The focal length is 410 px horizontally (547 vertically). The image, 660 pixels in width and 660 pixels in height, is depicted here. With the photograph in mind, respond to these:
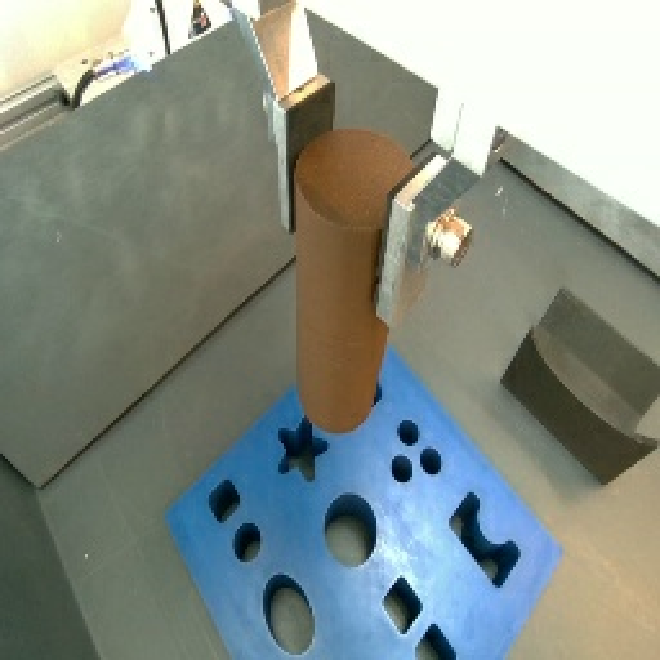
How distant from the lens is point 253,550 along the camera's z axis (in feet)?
1.17

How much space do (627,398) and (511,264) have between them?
0.559 feet

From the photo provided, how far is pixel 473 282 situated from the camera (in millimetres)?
501

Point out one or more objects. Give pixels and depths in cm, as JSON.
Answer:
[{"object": "blue board", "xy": [408, 537], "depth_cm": 32.5}]

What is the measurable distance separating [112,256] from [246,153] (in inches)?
6.68

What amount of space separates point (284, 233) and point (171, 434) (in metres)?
0.22

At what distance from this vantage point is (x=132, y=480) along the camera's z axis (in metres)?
0.40

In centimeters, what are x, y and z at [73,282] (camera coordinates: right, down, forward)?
(-24.3, -3.7, 39.1)

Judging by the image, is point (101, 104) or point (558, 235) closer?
point (101, 104)

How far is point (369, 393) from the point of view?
0.19 meters

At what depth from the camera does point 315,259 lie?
0.449 feet

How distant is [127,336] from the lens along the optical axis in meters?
0.42

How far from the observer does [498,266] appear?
512mm

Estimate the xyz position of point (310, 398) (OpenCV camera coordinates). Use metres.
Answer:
(-0.005, 0.023, 0.192)

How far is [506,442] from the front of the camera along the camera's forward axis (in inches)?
16.23

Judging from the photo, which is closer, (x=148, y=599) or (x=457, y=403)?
(x=148, y=599)

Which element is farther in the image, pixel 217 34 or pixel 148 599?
pixel 217 34

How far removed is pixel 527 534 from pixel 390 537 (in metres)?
0.11
